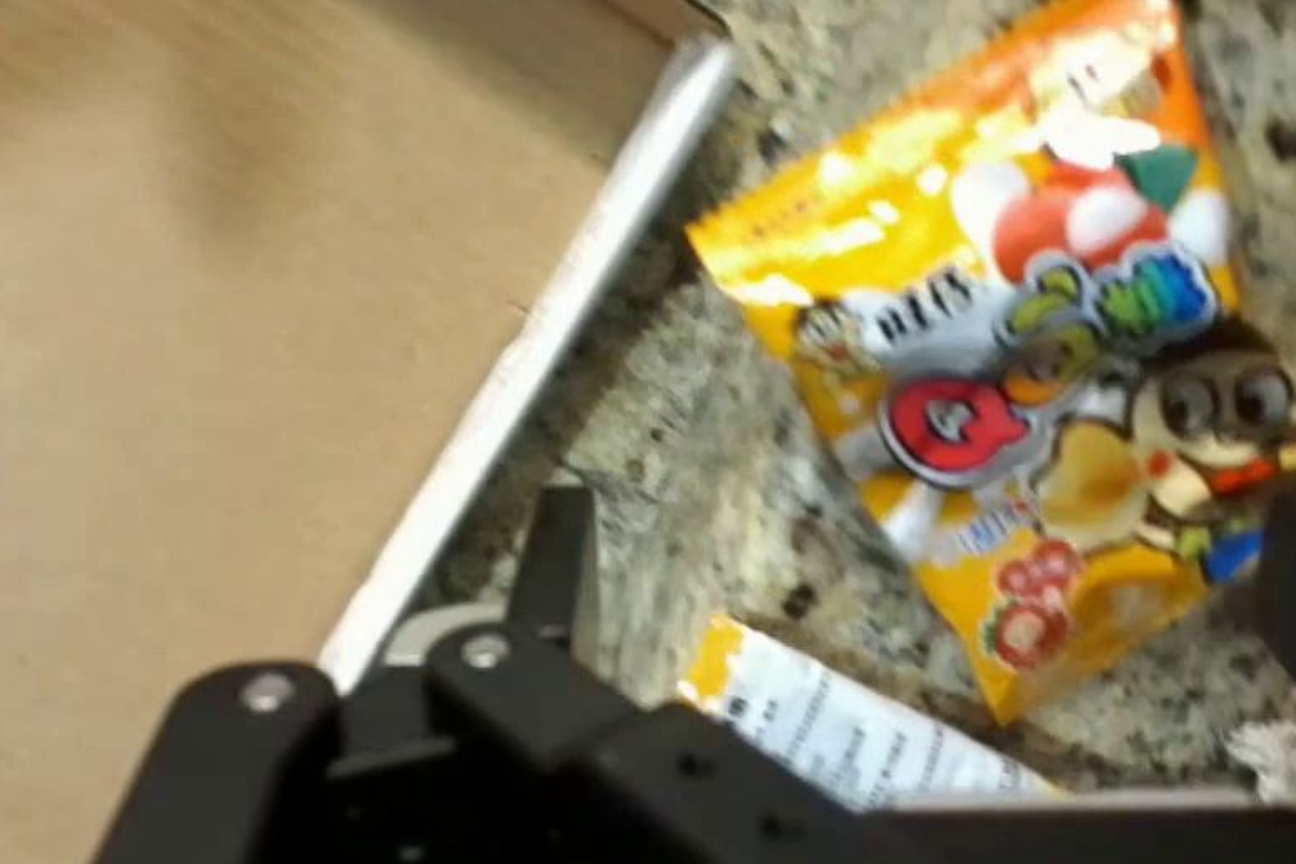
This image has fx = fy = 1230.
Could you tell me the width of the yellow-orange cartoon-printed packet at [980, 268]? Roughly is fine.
0.08 m
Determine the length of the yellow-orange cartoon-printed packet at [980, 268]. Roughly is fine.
0.11 m
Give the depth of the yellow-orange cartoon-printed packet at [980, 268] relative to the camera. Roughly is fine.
0.21 m
